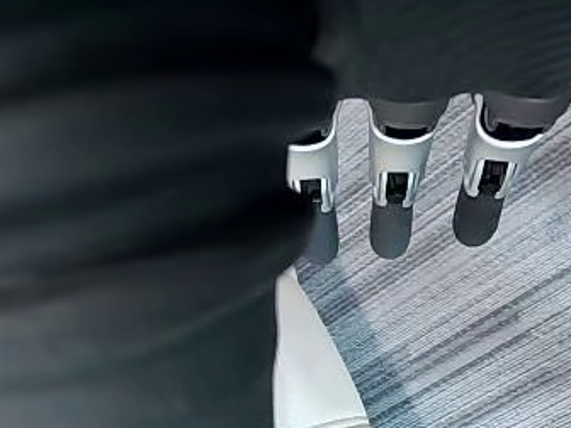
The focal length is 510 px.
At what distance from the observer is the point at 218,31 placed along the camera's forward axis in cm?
5.7

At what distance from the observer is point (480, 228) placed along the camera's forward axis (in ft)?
0.566

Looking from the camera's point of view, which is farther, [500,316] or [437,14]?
[500,316]

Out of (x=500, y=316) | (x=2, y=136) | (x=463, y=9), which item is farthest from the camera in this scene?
(x=500, y=316)

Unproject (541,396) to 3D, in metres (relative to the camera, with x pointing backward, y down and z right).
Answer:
(-0.516, 0.200, 0.281)

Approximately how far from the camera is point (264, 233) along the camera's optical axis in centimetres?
6.5

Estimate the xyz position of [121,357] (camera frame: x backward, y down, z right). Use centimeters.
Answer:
(-5.9, 1.6, -1.8)

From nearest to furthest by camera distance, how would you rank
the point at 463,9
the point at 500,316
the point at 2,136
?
the point at 2,136
the point at 463,9
the point at 500,316

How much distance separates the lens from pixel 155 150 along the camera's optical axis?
0.183ft

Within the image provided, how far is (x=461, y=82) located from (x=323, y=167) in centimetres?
5.8

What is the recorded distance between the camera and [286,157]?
0.229ft

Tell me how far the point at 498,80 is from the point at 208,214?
6.5 cm

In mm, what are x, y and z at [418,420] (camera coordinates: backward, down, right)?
(-576, 247, 159)

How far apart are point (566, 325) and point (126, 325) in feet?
1.869

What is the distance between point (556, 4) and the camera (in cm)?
7.9

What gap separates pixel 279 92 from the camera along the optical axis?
0.064 metres

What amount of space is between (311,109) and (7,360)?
46 mm

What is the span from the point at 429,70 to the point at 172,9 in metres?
0.053

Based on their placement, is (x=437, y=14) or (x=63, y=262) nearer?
(x=63, y=262)

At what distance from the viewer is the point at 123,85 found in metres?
0.053

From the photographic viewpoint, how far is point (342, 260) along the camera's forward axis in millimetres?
666

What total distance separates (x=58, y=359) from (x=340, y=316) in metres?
0.611

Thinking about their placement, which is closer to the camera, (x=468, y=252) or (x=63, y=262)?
(x=63, y=262)
